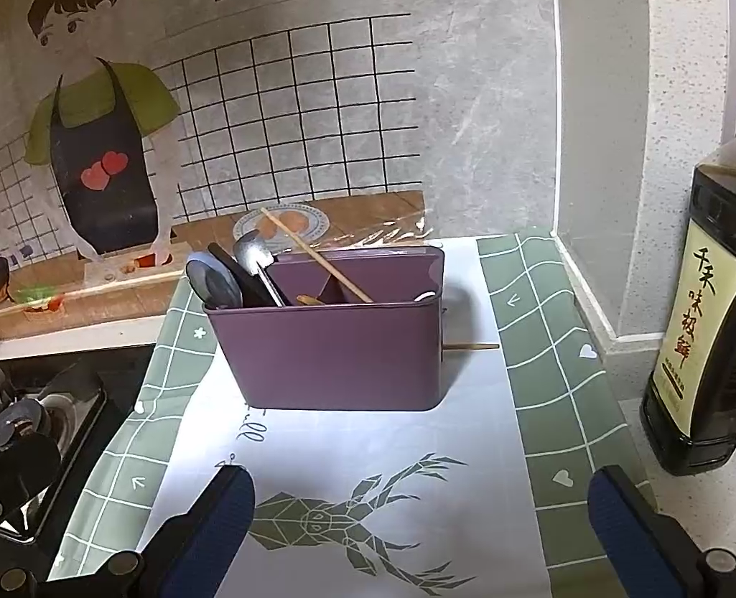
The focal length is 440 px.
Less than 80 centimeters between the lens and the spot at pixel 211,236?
Yes.
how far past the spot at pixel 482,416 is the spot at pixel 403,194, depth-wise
About 13.2 centimeters.
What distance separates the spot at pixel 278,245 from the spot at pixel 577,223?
About 33.2 centimeters.
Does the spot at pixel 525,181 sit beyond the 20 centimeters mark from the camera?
Yes.
